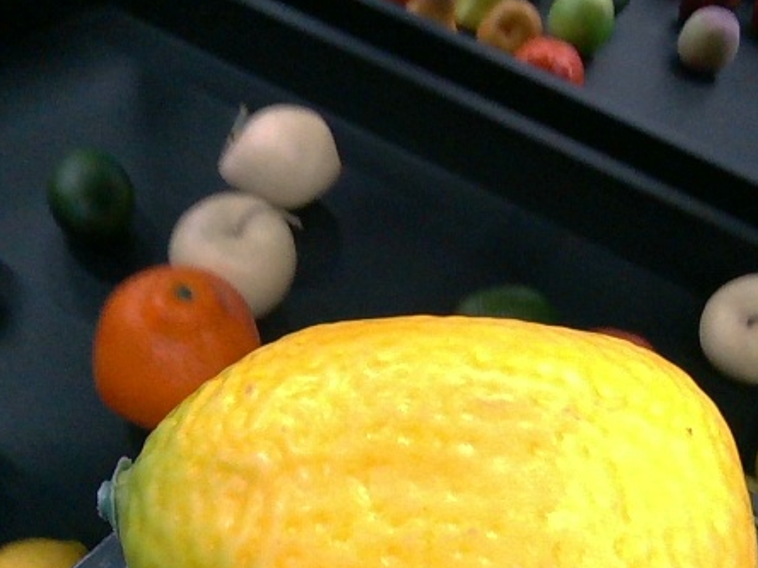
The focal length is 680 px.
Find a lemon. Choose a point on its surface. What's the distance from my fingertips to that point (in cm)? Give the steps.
Where the fingertips would meet: pixel (444, 507), depth ≈ 10.0 cm
Lemon: pixel (443, 534), depth ≈ 6.5 cm
Forward = object depth − fingertip depth = 6.5 − 10.0 = -3.5 cm
Right of the fingertips ≈ -0.3 cm
Down from the fingertips ≈ -0.5 cm
Distance = √(forward² + right² + down²) = √((-3.5)² + (-0.3)² + (-0.5)²) = 3.5 cm
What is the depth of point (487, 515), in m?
0.07
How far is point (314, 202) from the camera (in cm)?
61.7
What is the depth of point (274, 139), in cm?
52.6
